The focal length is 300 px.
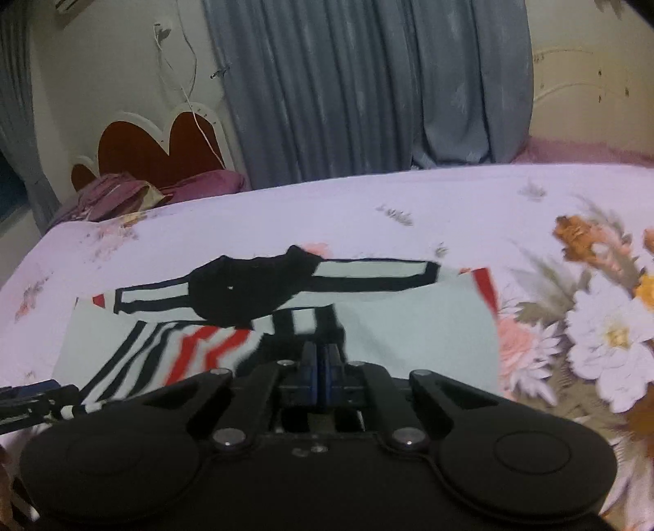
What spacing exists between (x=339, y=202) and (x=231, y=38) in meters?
1.38

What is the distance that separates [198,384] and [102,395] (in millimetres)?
246

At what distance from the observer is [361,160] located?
4.840 feet

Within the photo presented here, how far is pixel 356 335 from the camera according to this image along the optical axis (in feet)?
0.80

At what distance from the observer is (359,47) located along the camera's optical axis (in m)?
1.12

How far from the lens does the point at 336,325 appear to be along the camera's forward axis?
10.14 inches

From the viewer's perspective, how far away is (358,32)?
107.0cm

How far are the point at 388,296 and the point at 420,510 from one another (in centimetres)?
24.5

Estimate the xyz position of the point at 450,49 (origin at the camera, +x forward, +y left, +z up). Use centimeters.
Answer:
(97.5, -57.1, 101.0)

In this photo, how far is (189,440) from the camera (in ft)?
0.18

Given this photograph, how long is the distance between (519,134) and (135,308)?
1614 millimetres

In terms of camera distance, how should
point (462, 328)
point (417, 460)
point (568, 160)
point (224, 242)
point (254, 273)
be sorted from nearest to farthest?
point (417, 460)
point (462, 328)
point (254, 273)
point (224, 242)
point (568, 160)

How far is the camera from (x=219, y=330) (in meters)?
0.28

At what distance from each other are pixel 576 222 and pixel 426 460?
1.399 ft

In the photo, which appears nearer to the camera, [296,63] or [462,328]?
[462,328]

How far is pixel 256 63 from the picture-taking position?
3.993ft

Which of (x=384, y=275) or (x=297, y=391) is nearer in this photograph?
(x=297, y=391)

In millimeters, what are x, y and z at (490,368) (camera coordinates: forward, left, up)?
(193, -124, -66)

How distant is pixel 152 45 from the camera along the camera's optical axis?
1177mm

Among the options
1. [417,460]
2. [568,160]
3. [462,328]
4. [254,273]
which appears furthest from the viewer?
[568,160]

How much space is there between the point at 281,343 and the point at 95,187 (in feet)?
5.49

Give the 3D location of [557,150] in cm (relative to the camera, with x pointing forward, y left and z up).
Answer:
(113.6, -123.5, 66.8)

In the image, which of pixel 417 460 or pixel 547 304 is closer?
pixel 417 460
